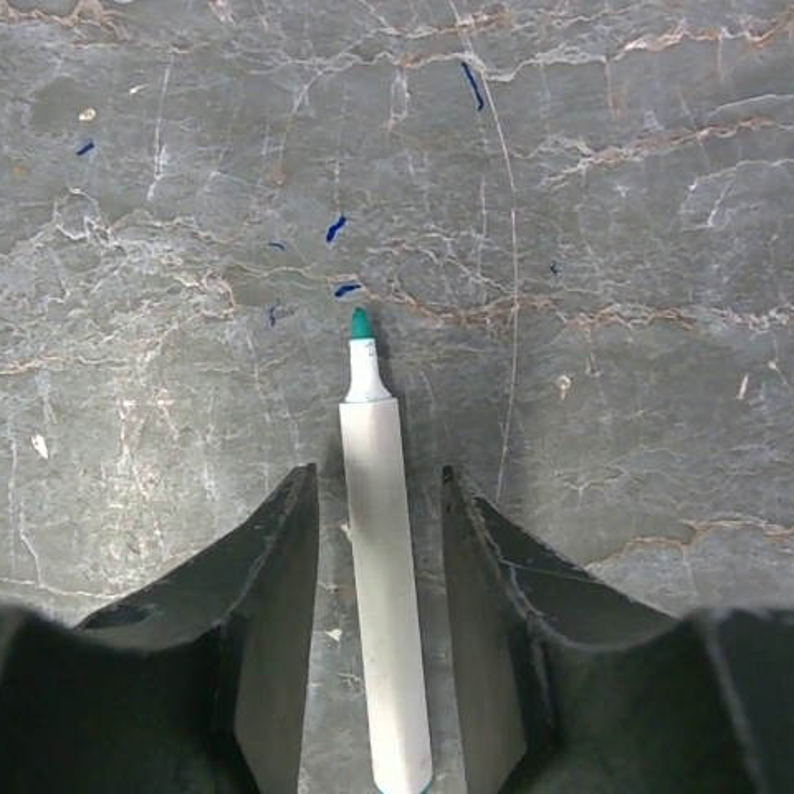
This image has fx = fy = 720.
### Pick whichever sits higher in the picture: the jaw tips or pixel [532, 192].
Pixel [532, 192].

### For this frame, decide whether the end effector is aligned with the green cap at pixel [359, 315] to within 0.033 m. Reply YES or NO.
YES.

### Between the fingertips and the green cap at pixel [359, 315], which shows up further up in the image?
The green cap at pixel [359, 315].

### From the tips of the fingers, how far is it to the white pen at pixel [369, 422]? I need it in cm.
1.3 cm.

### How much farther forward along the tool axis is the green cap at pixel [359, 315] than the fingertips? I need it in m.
0.031 m.

